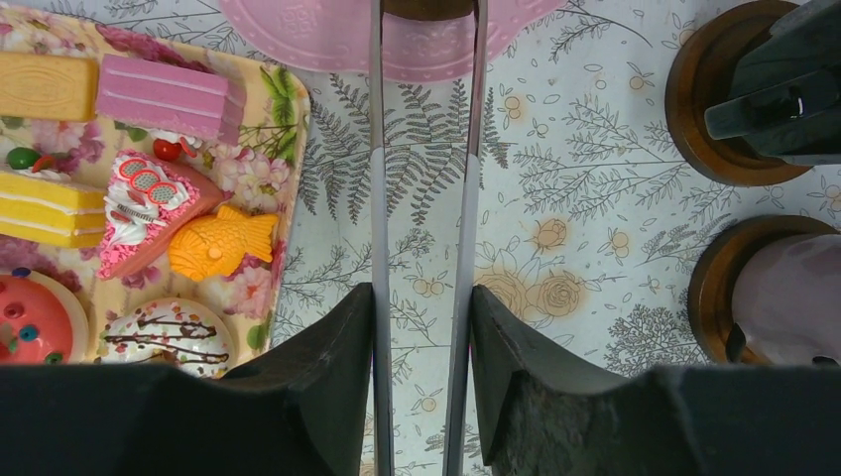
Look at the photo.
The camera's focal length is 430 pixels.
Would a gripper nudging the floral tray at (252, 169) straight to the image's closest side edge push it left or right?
left
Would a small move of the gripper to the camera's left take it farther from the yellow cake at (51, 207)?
no
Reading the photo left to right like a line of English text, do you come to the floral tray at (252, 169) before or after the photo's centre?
before
